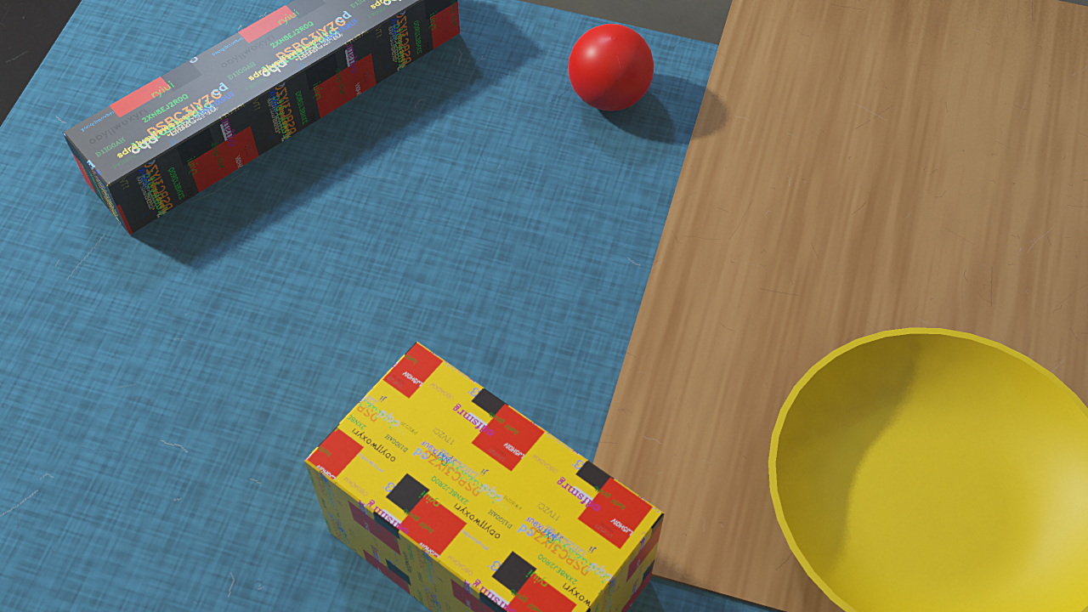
quick check: the box @ <478, 501> or the bowl @ <935, 477> closer to cam? -> The box
quick check: the ball @ <610, 67> or the spot at pixel <965, 558> closer to cam? -> The spot at pixel <965, 558>
quick check: the spot at pixel <887, 376> or the spot at pixel <444, 453> closer to cam? -> The spot at pixel <444, 453>
quick check: the spot at pixel <589, 571> or the spot at pixel <875, 345> closer to cam? -> The spot at pixel <589, 571>
Depth reading at the spot at pixel <1060, 405>? Use millimeters. -> Approximately 574 mm
What is the true 3D distance from the bowl @ <935, 477> to the box @ <478, 501>? Use millimeters. -> Approximately 208 mm
How far back from the lens is the spot at pixel <1030, 280>? Use millimeters. -> Approximately 634 mm
Between the ball @ <610, 67> and the spot at pixel <444, 453>, how far is it? Use millimeters. -> Approximately 237 mm
